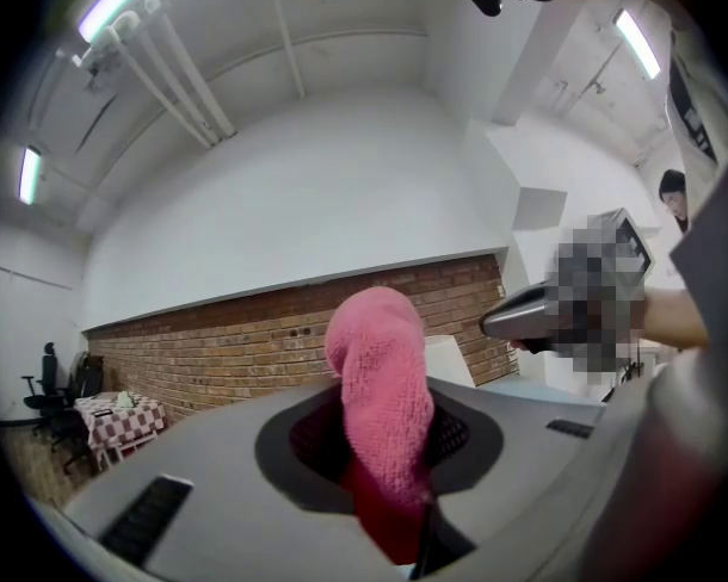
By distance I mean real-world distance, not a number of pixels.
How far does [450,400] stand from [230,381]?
1153 millimetres

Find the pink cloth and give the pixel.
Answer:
(381, 398)

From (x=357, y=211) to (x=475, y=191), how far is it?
64.1 centimetres

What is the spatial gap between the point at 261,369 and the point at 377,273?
2.511 ft

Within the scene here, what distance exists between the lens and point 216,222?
0.809 metres

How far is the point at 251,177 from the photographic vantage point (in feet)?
2.787

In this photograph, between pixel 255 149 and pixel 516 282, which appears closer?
pixel 516 282

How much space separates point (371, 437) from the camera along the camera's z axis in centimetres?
7.1

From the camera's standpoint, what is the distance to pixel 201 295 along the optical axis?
745 mm

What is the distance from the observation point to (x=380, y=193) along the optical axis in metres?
0.790

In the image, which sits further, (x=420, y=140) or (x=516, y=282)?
(x=420, y=140)

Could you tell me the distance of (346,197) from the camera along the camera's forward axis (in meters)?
0.793

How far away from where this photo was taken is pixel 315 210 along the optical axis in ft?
2.582

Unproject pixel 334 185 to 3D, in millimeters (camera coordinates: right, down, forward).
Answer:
(-146, -524, 808)

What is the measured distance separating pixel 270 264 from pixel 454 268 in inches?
34.90

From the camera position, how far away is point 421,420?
2.77 inches

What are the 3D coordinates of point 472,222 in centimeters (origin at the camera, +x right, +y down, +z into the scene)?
(51.9, -33.0, 75.5)
